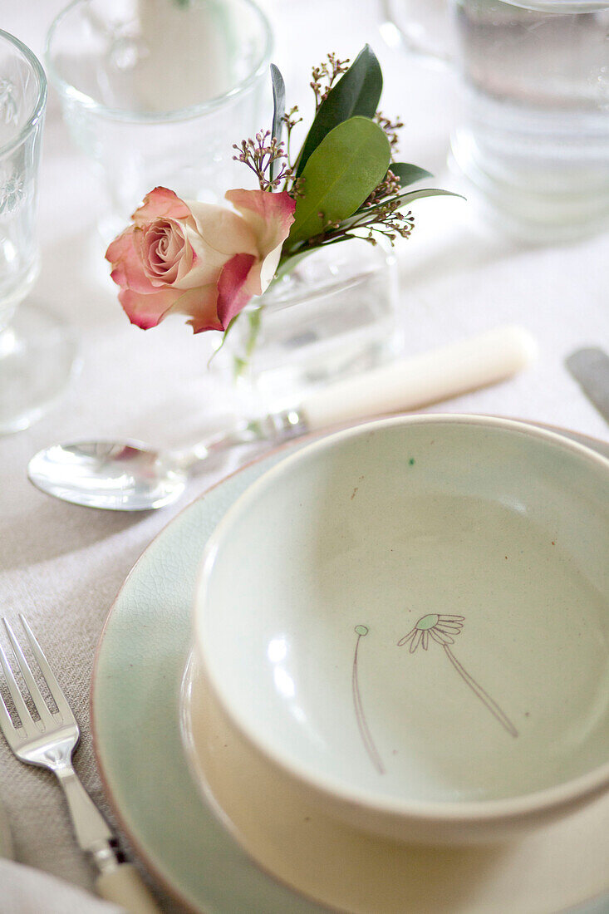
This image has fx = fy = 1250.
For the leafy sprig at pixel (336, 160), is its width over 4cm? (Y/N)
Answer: Y
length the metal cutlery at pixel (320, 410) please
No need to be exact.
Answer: ~20cm
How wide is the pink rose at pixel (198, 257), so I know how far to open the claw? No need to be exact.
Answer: ~5cm
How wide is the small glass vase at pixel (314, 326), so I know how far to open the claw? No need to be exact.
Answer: ~5cm
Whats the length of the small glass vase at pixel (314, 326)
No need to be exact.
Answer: ~8cm
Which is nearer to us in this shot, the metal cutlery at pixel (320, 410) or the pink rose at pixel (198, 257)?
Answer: the pink rose
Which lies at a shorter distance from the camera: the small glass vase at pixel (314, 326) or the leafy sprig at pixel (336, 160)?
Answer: the leafy sprig
